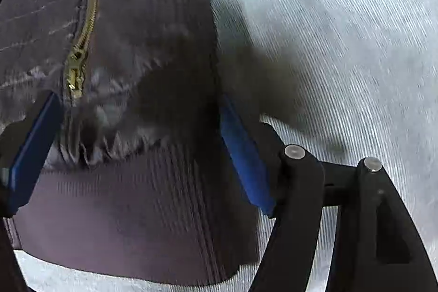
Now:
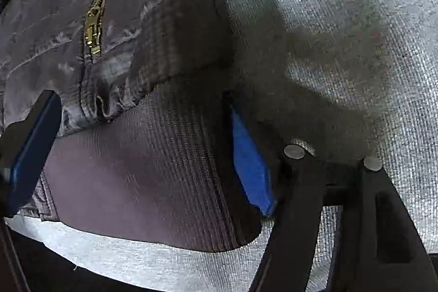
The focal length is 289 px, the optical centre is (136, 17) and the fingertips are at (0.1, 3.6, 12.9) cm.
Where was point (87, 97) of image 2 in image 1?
[67, 140]
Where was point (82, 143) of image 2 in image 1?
[57, 184]
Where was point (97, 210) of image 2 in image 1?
[69, 245]
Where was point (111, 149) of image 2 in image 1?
[91, 194]
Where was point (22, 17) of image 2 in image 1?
out of view
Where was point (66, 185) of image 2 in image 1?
[36, 221]
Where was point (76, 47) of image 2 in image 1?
[53, 86]
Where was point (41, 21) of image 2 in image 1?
[12, 47]
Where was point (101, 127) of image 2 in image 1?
[80, 173]
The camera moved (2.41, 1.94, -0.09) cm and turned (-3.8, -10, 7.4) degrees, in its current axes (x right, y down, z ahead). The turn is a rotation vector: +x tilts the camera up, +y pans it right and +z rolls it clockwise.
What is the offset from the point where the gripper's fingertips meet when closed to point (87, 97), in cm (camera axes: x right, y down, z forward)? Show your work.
In image 1: (67, 140)
Lens distortion: large, but it mostly cancels out here
Without the rotation = (67, 140) rotated by (3.8, 10, -7.4) degrees = (134, 120)
Shift in x = 134 - 87 = 47 px
Pixels from centre = 134 - 136 = -2 px
Depth = (focal length · move right - pixels from centre · move ahead) / shift = (289 · 2.41 - (-2) · (-0.09)) / 47 = (696.49 - 0.18) / 47 = 696.31 / 47 = 14.8 cm
Right of the camera ≈ -2.6 cm
Down from the camera ≈ 4.3 cm
From the fingertips = (right, down, depth) - fingertips = (-2.6, 4.3, 14.8) - (0.1, 3.6, 12.9) = (-2.7, 0.7, 1.9) cm
Between the fingers? no
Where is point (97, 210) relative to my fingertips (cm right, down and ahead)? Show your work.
In image 1: (69, 245)
Lens distortion: large, but it mostly cancels out here
Without the rotation = (69, 245) rotated by (3.8, 10, -7.4) degrees = (149, 215)
Shift in x = 149 - 97 = 52 px
Pixels from centre = 149 - 136 = 13 px
Depth = (focal length · move right - pixels from centre · move ahead) / shift = (289 · 2.41 - 13 · (-0.09)) / 52 = (696.49 - (-1.17)) / 52 = 697.66 / 52 = 13.4 cm
Right of the camera ≈ -2.2 cm
Down from the camera ≈ 10.8 cm
From the fingertips = (right, down, depth) - fingertips = (-2.2, 10.8, 13.4) - (0.1, 3.6, 12.9) = (-2.3, 7.2, 0.5) cm
Between the fingers? no
